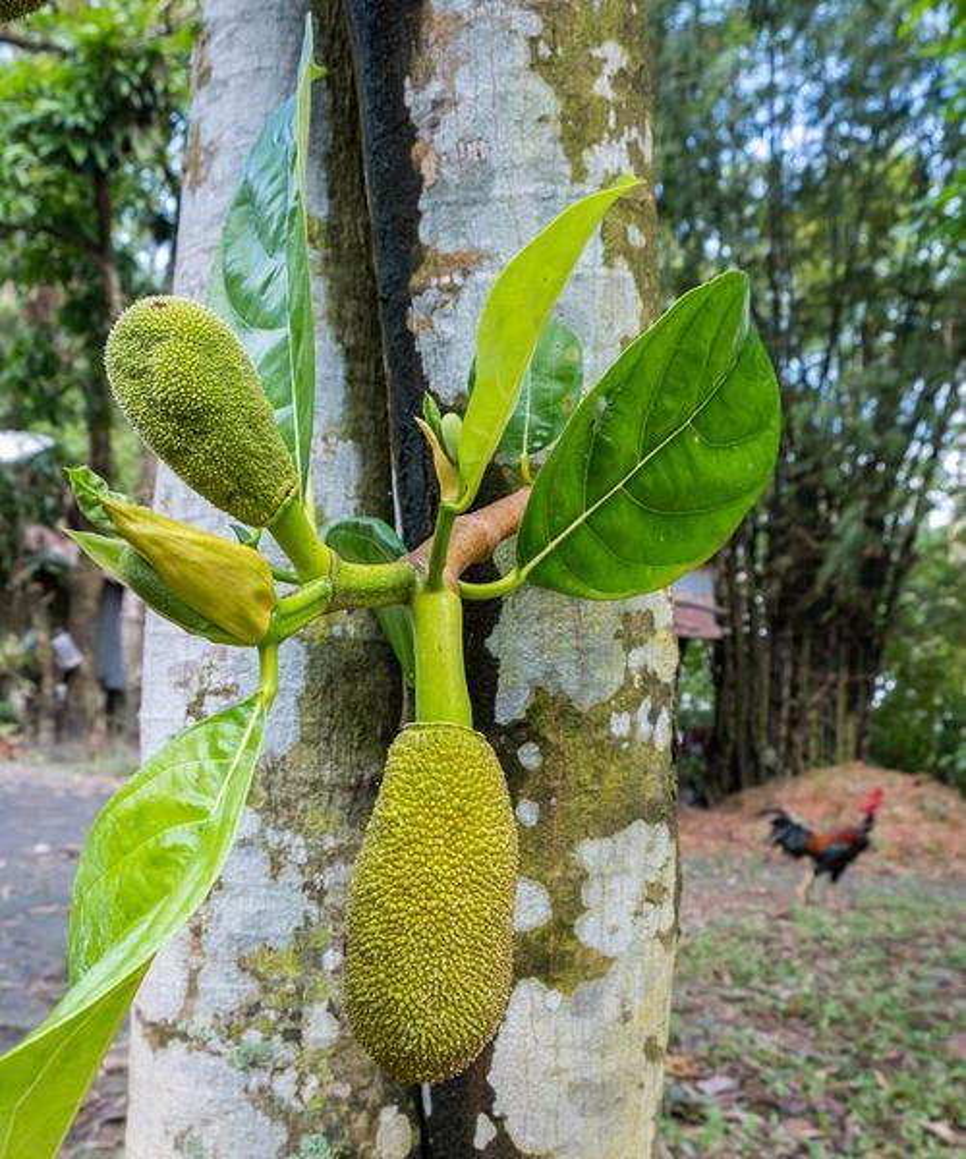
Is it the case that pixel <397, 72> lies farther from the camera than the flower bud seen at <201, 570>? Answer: Yes.
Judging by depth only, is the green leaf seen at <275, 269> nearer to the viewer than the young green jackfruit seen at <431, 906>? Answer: No.
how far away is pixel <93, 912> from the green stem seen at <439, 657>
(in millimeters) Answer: 134 mm.
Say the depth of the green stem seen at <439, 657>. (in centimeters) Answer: 53.2 cm.
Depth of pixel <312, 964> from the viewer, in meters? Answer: 0.703 m.
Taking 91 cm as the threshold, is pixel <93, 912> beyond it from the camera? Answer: No.
